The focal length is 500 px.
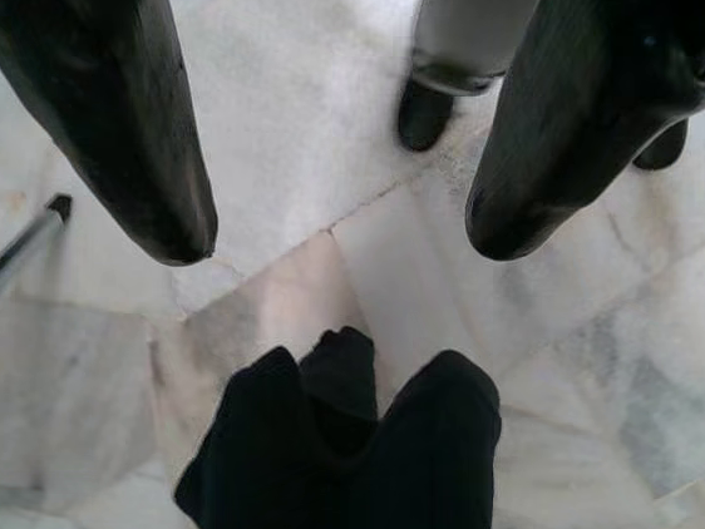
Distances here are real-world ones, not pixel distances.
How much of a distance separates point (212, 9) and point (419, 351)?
19.88 inches

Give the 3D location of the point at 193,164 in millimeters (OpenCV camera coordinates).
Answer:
(-26, -16, 82)

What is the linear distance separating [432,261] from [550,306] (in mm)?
161

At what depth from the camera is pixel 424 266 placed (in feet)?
2.12

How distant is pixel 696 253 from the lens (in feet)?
2.10

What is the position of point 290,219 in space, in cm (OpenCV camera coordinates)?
(-8.0, -5.7, 64.8)

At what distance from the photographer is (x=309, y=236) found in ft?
2.13

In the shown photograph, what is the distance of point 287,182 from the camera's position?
644mm

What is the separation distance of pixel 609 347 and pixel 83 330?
700 mm

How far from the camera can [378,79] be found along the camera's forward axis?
63.1 centimetres

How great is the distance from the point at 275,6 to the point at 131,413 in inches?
22.38

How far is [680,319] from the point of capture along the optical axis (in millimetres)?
646

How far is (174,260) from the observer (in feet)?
0.31

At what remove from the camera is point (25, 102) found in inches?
2.39

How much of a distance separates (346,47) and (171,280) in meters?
0.38

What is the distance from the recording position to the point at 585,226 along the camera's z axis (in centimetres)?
63.9

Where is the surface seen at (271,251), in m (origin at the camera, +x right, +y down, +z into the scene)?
(-0.105, -0.017, 0.652)

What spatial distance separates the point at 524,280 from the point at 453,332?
112 millimetres
